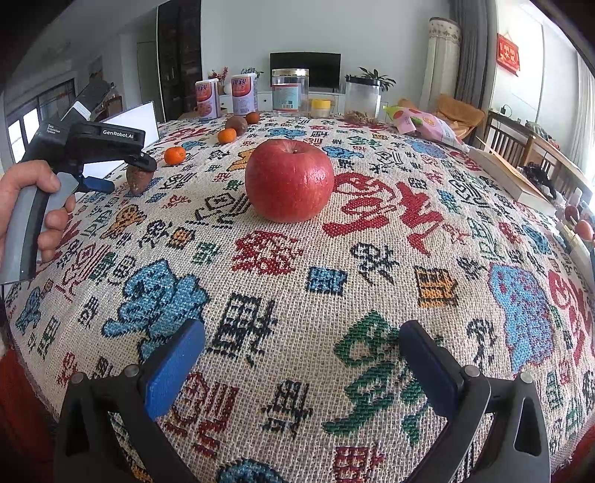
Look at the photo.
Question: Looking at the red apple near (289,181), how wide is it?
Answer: 0.062 m

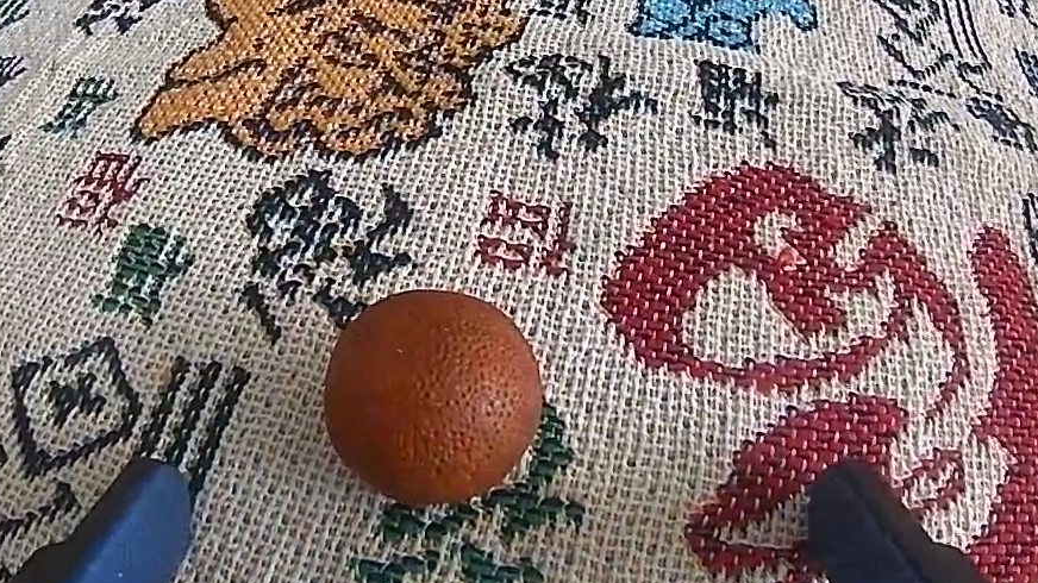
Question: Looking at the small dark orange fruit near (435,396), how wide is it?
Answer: 0.031 m

